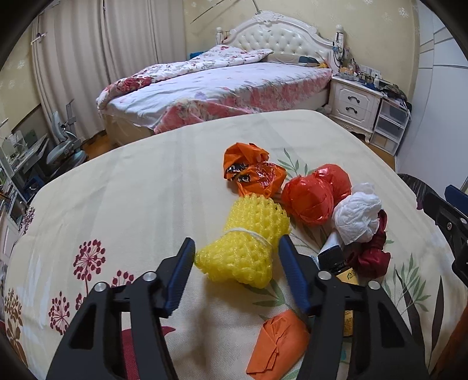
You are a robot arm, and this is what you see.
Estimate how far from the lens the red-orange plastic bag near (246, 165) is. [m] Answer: 0.180 m.
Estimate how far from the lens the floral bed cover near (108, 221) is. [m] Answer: 0.177 m.
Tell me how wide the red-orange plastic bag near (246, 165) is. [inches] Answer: 1.8 in wide.
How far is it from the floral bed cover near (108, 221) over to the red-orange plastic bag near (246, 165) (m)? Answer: They're about 0.177 m apart.
